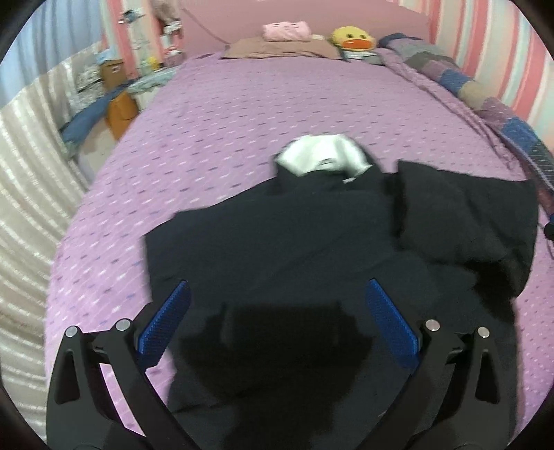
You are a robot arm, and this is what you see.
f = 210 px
[request] Camera distance of the purple bedspread at <243, 114>? Answer in centimetres.
[reply] 50.3
[request] What's the range from the camera to the brownish pillow at <277, 50>? Answer in centimetres.
[reply] 90.4
[request] Depth reading at the point at <182, 65>? Answer in centimetres.
[reply] 95.9
[request] How far away does the point at <150, 339> sit from the point where this was shot? Answer in centimetres.
[reply] 6.5
